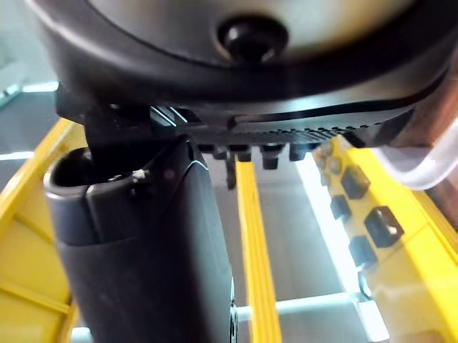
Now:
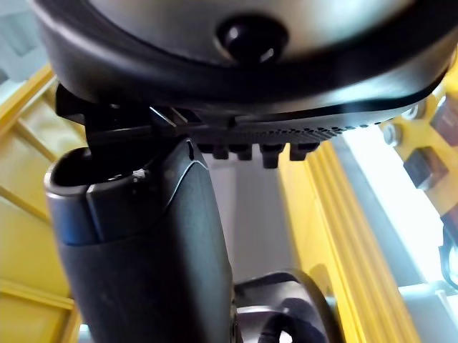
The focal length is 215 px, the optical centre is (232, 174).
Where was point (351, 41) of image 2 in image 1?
on the gripper
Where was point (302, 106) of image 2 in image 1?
on the gripper
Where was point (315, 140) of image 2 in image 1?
on the gripper
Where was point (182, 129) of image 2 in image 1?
on the gripper
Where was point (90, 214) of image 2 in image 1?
on the gripper
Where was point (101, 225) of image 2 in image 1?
on the gripper
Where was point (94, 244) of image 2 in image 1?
on the gripper
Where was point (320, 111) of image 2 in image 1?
on the gripper
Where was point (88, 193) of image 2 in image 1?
on the gripper
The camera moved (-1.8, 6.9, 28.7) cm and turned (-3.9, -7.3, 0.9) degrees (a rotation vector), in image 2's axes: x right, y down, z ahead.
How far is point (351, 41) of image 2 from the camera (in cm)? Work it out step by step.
Match in image 1: it moves with the camera, so can't triangulate
Estimated depth ≈ 4.5 cm
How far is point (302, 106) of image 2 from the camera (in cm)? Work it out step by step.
Match in image 1: it moves with the camera, so can't triangulate
Estimated depth ≈ 5.4 cm
